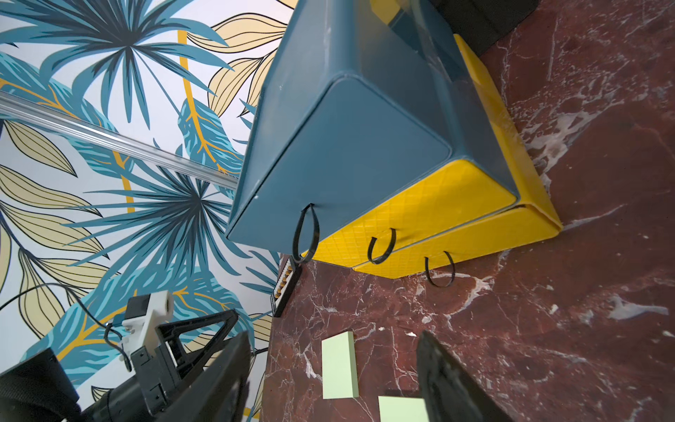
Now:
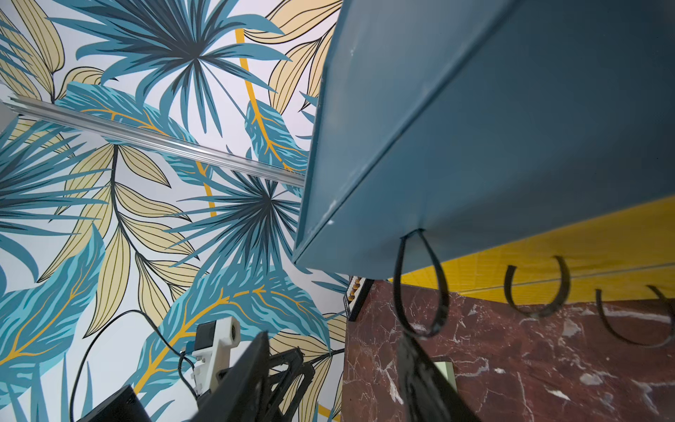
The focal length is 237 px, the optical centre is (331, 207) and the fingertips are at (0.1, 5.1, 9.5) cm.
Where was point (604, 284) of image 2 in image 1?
[425, 252]
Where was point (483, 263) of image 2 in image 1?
[357, 236]
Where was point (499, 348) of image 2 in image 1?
[382, 312]
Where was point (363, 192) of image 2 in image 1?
[278, 178]
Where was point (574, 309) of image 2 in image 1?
[422, 277]
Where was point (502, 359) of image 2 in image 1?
[383, 320]
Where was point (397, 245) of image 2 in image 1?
[299, 215]
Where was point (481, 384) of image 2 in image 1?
[370, 342]
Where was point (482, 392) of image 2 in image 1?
[370, 347]
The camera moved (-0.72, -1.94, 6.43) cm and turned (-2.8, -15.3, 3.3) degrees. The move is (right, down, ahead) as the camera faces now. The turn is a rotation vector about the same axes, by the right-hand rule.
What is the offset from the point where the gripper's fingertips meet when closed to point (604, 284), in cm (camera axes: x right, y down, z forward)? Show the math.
Same point in image 1: (425, 252)
Lens distortion: small
With the camera's turn undone = (425, 252) rotated by (2.8, 15.3, -3.3) degrees = (511, 238)
Disparity in x = 511 - 604 = -93 px
Pixels from centre = 511 - 331 = 180 px
Depth = (focal length · move right - pixels from centre · move ahead) / disparity = (237 · (-0.72) - 180 · 6.43) / (-93) = (-170.64 - 1157.4) / (-93) = -1328.04 / (-93) = 14.3 cm
Right of the camera ≈ 16.5 cm
Down from the camera ≈ 4.3 cm
From the fingertips = (right, down, depth) - fingertips = (16.5, 4.3, 14.3) - (0.1, 5.1, 9.5) = (16.4, -0.8, 4.8) cm
Between the fingers? no
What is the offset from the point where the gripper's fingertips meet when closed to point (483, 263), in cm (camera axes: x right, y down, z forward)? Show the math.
Same point in image 1: (357, 236)
Lens distortion: small
With the camera's turn undone = (357, 236) rotated by (2.8, 15.3, -3.3) degrees = (426, 222)
Disparity in x = 426 - 483 = -57 px
Pixels from centre = 426 - 331 = 95 px
Depth = (focal length · move right - pixels from centre · move ahead) / disparity = (237 · (-0.72) - 95 · 6.43) / (-57) = (-170.64 - 610.85) / (-57) = -781.49 / (-57) = 13.7 cm
Right of the camera ≈ 8.8 cm
Down from the camera ≈ 3.0 cm
From the fingertips = (right, down, depth) - fingertips = (8.8, 3.0, 13.7) - (0.1, 5.1, 9.5) = (8.7, -2.1, 4.2) cm
Between the fingers? no
